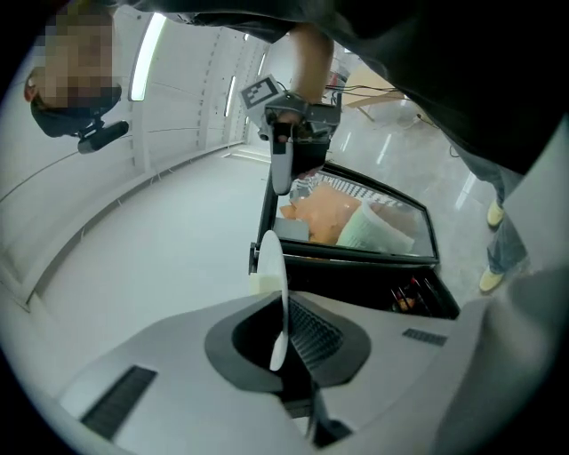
Q: what depth is pixel [304, 265] at
A: approximately 15.0 in
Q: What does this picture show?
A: A fisheye view from a gripper shows a white surface with an open black-framed container holding orange and pale items, while a person holds another gripper device nearby.
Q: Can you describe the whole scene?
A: The wide, rounded view shows a grey gripper at the bottom edge and a bright room with white walls and strip lights. In the middle is a black-framed container with a clear panel, with orange and whitish-green items visible in it. A person in dark clothing holds a similar device near it, and someone's legs and yellowish shoes can be seen on the shiny floor at the right.
Q: Say whether the point at [356, 233] is located less than 50 in from the camera that shot this. Write 1 for yes and 0 for no.
A: 1
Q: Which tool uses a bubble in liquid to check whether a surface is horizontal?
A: A spirit level
Q: At what distance from the camera does pixel [176, 221] appear?
A: approximately 40.3 in
